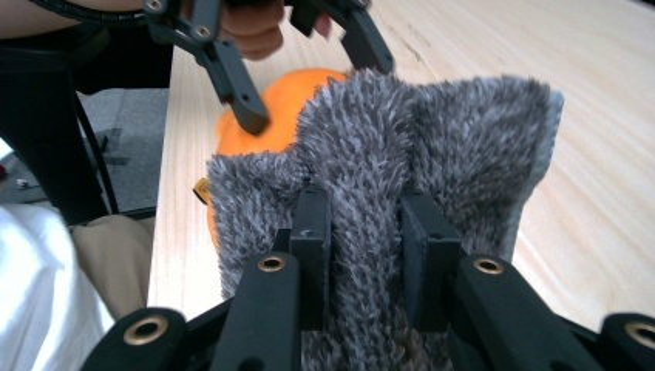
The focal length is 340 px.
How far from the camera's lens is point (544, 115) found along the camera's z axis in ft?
0.30

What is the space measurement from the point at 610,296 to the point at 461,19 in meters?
0.37

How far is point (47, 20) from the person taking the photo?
28.1cm

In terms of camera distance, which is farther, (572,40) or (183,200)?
(572,40)

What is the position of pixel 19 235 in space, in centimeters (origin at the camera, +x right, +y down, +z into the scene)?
(-25.3, 4.0, 27.4)

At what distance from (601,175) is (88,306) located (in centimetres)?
39.6

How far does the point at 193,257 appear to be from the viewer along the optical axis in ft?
0.68

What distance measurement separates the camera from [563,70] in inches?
13.32

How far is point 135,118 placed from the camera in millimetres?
1428

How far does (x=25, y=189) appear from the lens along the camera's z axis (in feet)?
3.71

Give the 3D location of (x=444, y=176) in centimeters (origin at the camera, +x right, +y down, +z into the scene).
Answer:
(3.2, -0.3, 9.3)

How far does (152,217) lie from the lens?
38.2cm

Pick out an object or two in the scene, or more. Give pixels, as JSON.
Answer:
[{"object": "orange plush toy", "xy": [286, 93]}]

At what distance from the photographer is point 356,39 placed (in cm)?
17.7

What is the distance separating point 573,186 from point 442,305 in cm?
22.1

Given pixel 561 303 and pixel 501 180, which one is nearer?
pixel 501 180

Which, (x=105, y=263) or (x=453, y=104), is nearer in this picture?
(x=453, y=104)
